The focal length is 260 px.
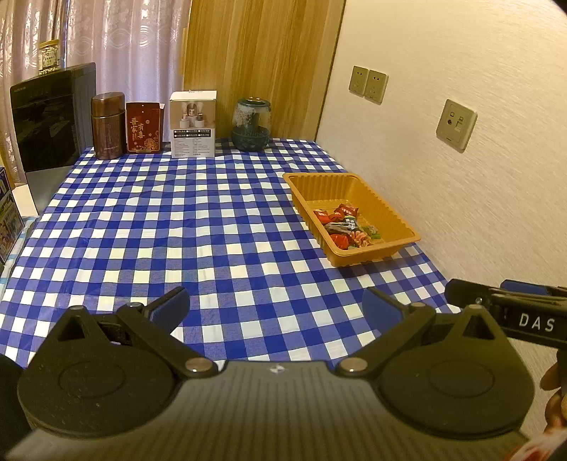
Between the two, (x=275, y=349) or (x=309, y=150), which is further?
(x=309, y=150)

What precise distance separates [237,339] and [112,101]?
28.23 inches

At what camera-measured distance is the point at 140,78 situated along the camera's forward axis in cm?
131.0

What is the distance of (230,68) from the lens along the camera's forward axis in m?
0.744

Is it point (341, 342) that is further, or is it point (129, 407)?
point (341, 342)

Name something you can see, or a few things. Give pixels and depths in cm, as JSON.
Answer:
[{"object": "blue-and-white checked bench", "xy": [184, 227], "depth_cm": 51.1}, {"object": "orange tray", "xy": [381, 202], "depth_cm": 58.2}]

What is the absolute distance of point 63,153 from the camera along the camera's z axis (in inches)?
30.13

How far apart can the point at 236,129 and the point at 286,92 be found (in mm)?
238

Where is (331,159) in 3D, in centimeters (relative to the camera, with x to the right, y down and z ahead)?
(19.2, -22.4, 88.2)

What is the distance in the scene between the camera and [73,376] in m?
0.043

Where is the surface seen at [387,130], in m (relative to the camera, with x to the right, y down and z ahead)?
(0.300, -0.253, 0.637)

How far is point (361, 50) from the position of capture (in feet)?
2.194

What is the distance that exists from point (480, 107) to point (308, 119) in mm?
668

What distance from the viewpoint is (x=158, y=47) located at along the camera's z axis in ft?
3.958

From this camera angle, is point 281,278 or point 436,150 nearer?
point 281,278

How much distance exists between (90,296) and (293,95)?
86.2 centimetres

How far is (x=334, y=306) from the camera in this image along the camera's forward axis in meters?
0.406

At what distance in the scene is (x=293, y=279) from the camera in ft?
1.453
